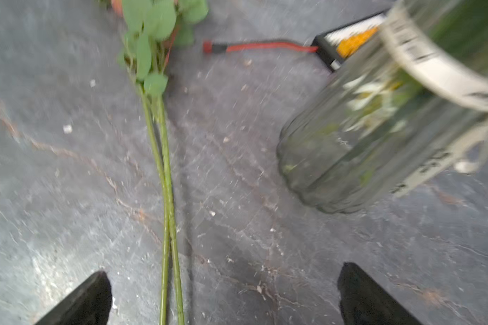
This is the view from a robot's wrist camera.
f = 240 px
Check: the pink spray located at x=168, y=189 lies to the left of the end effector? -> Yes
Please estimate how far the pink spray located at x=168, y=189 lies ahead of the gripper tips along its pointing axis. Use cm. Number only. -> 12
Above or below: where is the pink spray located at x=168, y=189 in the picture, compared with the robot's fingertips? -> Above
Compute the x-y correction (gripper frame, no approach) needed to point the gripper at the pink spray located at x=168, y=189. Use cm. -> 5 to the left; 4 down
